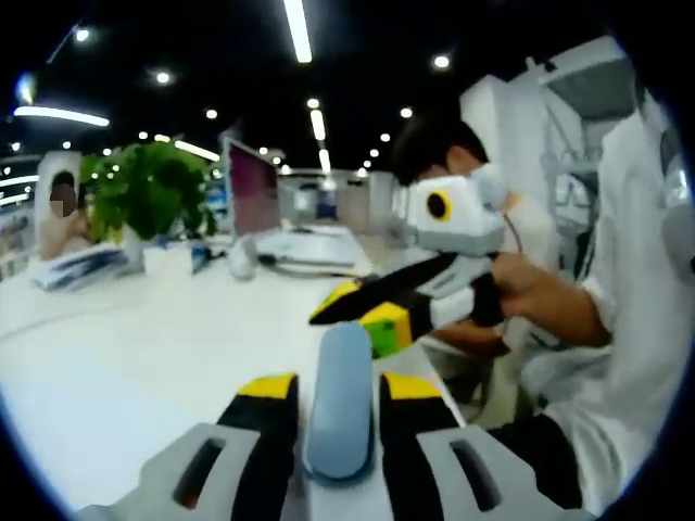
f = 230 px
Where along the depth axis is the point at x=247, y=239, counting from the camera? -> 38.9 cm
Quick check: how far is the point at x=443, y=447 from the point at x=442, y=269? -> 16.0 cm
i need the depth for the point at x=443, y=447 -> 4.6 cm
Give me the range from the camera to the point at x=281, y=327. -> 20.5 cm
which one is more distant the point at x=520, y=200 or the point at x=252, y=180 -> the point at x=252, y=180
